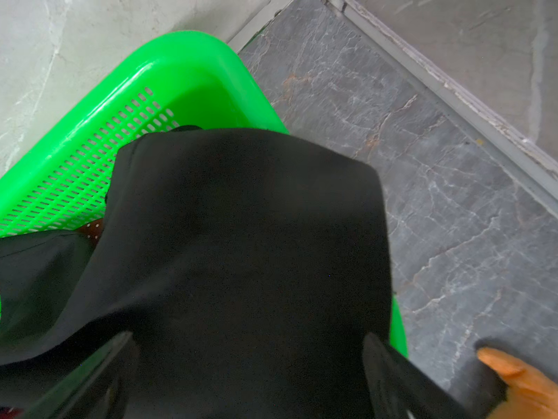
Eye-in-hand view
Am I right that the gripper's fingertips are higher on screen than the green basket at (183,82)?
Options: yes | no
no
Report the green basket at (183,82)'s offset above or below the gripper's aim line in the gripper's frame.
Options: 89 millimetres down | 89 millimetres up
89 millimetres up
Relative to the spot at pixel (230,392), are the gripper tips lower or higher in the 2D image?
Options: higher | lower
higher
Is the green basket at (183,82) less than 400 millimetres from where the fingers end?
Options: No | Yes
Yes
